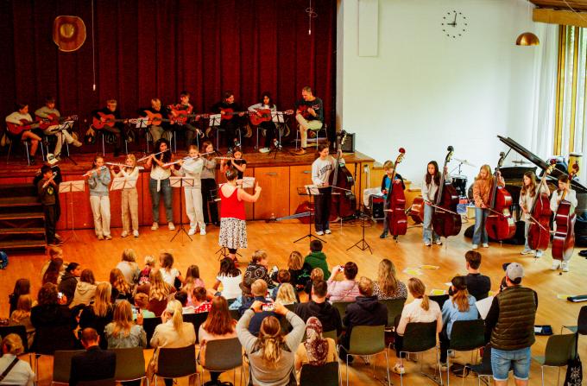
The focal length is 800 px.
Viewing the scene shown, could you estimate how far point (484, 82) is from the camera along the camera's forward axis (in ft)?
56.0

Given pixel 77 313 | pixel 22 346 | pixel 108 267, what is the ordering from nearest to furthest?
pixel 22 346 → pixel 77 313 → pixel 108 267

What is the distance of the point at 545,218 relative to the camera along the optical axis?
38.9 ft

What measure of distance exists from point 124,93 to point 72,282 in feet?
24.3

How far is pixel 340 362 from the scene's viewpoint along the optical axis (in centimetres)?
884

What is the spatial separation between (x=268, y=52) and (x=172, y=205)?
4.21 metres

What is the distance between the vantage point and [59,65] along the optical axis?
1527 cm

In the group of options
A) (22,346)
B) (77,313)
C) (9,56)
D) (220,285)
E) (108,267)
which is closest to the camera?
(22,346)

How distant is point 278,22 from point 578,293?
8.45m

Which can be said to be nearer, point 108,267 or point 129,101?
point 108,267

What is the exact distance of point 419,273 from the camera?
11672mm

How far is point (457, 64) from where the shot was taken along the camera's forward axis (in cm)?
1681

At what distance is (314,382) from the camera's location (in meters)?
6.93

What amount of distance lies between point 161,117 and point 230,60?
2.31m

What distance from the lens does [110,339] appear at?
299 inches

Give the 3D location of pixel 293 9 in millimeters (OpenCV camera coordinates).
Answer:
(-9, -3757, 16484)

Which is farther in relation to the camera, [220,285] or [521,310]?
[220,285]

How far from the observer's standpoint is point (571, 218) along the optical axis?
11.4 m

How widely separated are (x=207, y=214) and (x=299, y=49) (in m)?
4.35

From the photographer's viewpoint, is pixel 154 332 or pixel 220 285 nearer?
pixel 154 332

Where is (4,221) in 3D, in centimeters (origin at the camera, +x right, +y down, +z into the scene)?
(-460, 45, 1280)

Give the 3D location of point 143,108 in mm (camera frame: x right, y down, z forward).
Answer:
(-2777, -1569, 14891)

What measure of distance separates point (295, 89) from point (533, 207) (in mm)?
6504
